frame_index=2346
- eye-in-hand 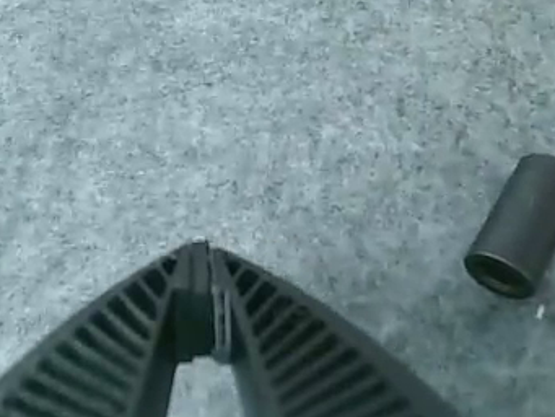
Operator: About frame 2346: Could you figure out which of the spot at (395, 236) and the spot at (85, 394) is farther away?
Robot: The spot at (395, 236)
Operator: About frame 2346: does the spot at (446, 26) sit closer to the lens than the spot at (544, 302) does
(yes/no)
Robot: No
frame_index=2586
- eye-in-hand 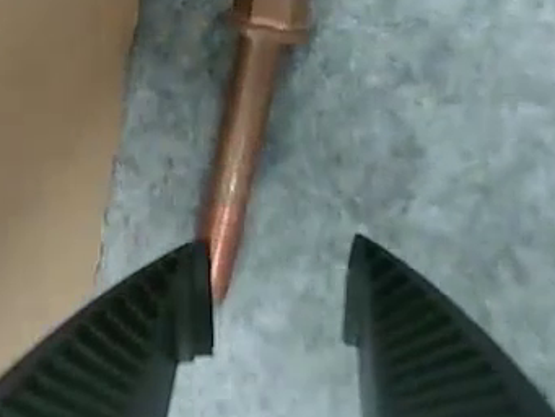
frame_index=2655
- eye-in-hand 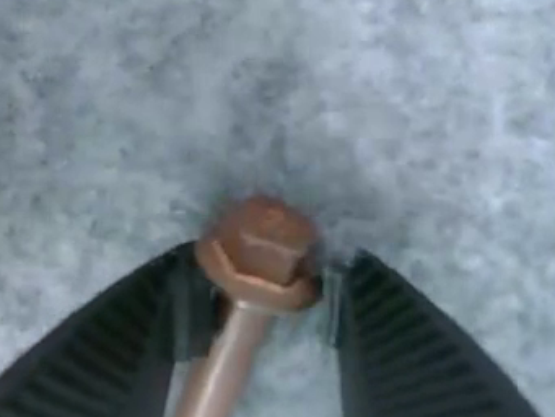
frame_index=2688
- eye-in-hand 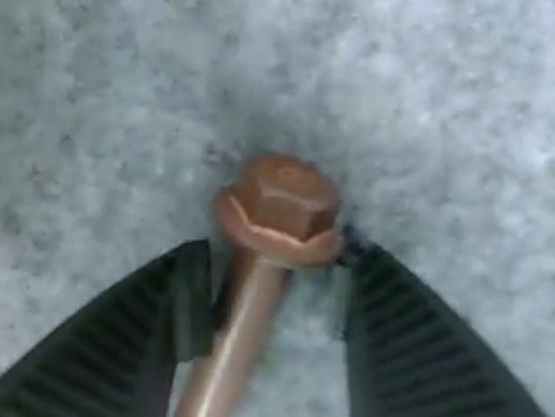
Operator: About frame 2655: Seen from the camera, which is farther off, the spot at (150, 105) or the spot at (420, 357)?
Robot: The spot at (150, 105)
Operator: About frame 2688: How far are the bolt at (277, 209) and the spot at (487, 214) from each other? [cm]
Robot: Roughly 4 centimeters
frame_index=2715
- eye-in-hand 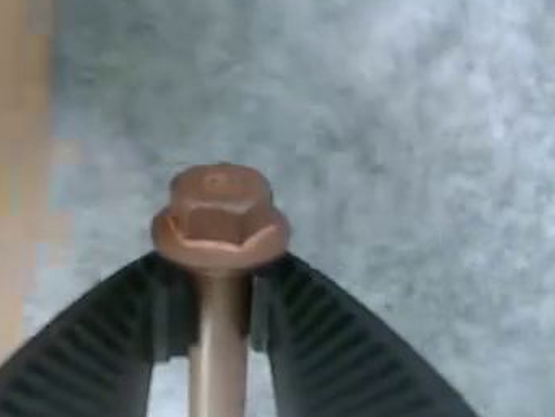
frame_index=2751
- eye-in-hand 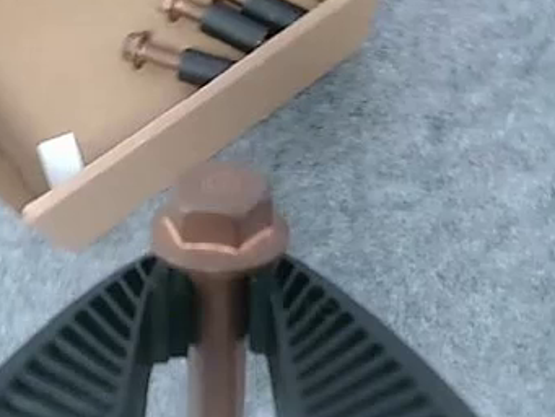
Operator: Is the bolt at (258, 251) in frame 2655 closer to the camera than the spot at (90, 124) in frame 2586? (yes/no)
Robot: Yes
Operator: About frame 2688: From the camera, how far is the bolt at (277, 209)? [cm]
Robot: Roughly 11 centimeters
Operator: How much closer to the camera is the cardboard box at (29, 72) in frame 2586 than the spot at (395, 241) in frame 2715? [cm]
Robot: 3 centimeters
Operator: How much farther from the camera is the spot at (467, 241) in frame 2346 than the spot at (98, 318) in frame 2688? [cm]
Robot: 9 centimeters
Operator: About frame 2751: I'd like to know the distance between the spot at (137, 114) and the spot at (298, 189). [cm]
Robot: Roughly 9 centimeters
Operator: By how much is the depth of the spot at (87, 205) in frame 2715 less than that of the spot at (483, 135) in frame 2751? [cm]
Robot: 20 centimeters
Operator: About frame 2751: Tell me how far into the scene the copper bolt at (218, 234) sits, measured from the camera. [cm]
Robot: Roughly 11 centimeters
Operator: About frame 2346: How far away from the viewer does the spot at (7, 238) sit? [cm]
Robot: Roughly 20 centimeters
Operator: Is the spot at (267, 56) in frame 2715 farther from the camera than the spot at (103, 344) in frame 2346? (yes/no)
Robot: Yes
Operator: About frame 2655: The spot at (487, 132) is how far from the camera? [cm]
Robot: Roughly 11 centimeters
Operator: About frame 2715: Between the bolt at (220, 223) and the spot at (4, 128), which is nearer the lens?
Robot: The bolt at (220, 223)
